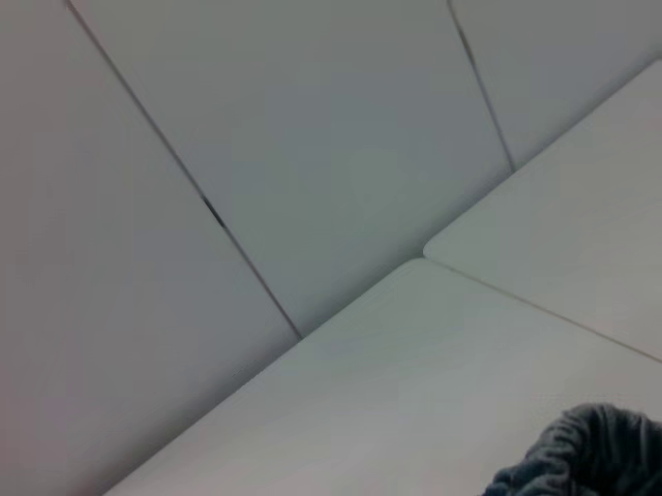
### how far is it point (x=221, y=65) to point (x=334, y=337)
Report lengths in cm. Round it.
Best guess: 33 centimeters.

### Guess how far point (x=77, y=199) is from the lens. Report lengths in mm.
Maybe 625 millimeters.

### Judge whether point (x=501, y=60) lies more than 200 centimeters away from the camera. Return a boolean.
false

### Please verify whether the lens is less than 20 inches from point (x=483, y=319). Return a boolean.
false

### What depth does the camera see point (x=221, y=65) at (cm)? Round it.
Roughly 65 centimeters from the viewpoint.

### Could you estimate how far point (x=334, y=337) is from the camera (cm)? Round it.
The depth is 75 centimeters.

